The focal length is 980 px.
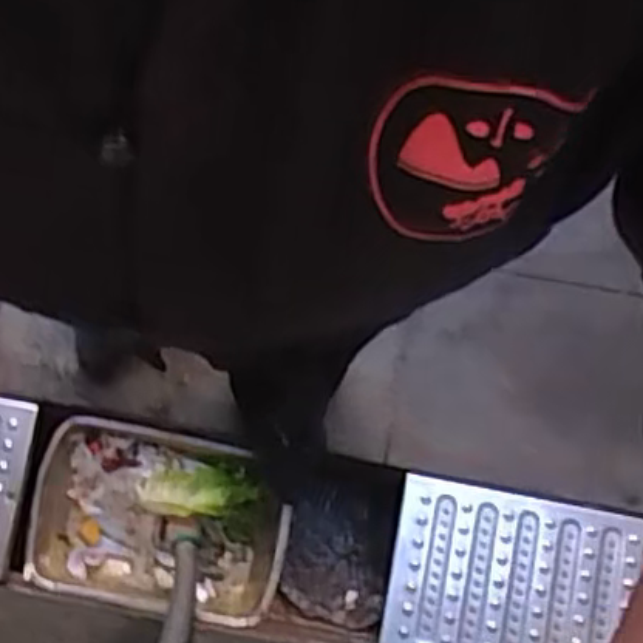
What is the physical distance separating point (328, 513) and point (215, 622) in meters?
0.240

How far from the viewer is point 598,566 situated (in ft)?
4.321

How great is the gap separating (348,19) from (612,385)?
1.308m

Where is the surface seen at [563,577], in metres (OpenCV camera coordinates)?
(0.324, 0.344, 1.317)

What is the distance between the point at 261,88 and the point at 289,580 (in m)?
1.246

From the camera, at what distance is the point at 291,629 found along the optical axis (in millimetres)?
1288

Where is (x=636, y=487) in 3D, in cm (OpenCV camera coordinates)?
(43.7, 23.2, 137.6)

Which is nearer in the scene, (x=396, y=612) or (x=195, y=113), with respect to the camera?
(x=195, y=113)

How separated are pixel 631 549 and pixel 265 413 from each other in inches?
20.70

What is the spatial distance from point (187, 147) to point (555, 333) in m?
1.222

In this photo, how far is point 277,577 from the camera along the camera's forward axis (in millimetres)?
1332

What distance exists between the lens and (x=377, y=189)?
0.263 meters

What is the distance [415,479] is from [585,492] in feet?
0.791

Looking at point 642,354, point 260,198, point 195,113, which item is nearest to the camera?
point 195,113

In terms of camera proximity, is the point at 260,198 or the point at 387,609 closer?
the point at 260,198

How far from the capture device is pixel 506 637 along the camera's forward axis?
1.291 metres

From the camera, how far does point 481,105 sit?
22.8 centimetres

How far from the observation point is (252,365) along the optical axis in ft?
4.266

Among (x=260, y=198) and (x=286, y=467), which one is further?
(x=286, y=467)

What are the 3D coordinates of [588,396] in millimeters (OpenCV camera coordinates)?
(382, 108, 1422)

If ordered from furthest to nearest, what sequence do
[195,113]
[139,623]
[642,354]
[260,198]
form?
[642,354]
[139,623]
[260,198]
[195,113]

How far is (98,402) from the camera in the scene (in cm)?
132.7

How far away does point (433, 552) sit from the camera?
1.308 m
